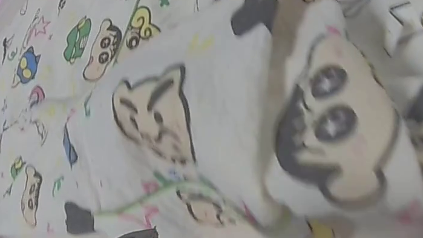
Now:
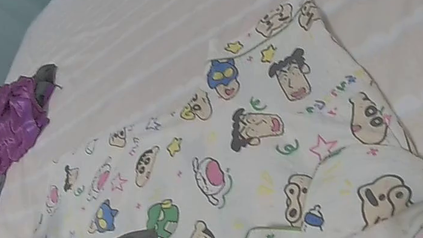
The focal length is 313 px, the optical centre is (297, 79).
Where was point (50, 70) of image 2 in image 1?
out of view
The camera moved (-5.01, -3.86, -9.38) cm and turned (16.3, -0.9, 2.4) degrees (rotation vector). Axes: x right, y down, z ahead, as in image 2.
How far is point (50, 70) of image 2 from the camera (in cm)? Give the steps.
Same point in image 1: out of view, so can't triangulate
Estimated depth ≈ 68.6 cm
